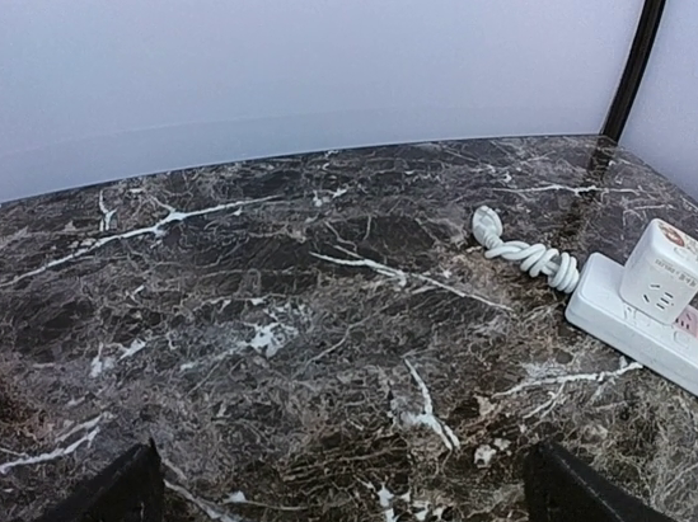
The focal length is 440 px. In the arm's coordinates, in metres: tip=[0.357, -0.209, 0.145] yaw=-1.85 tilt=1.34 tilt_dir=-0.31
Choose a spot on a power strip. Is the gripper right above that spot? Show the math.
Power strip: at (668, 349)
Where the gripper would land: below the picture
Offset right in the picture ≈ 0.264 m
Offset up in the picture ≈ 0.120 m
Picture right, in the arm's axes = (cos(yaw), sin(yaw)) = (cos(-1.85), sin(-1.85)) = (-0.276, -0.961)
Picture up, in the arm's axes = (-sin(yaw), cos(yaw)) = (0.961, -0.276)
Move = offset right · picture right + offset up · picture up = 0.264 · (-0.276, -0.961) + 0.120 · (0.961, -0.276) = (0.042, -0.287) m
Goal = tip + move = (0.357, -0.209) + (0.042, -0.287) = (0.399, -0.496) m
Length of the move = √(0.042² + (-0.287)²) = 0.290 m
Lined up (within 0.02 m)? 0.290 ≥ 0.02, so no
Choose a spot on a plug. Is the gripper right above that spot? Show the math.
Plug: at (664, 269)
Where the gripper would land: below the picture
Offset right in the picture ≈ 0.248 m
Offset up in the picture ≈ 0.158 m
Picture right, in the arm's axes = (cos(yaw), sin(yaw)) = (cos(-1.85), sin(-1.85)) = (-0.276, -0.961)
Picture up, in the arm's axes = (-sin(yaw), cos(yaw)) = (0.961, -0.276)
Move = offset right · picture right + offset up · picture up = 0.248 · (-0.276, -0.961) + 0.158 · (0.961, -0.276) = (0.083, -0.282) m
Goal = tip + move = (0.357, -0.209) + (0.083, -0.282) = (0.440, -0.491) m
Length of the move = √(0.083² + (-0.282)²) = 0.294 m
Lined up (within 0.02 m)? 0.294 ≥ 0.02, so no
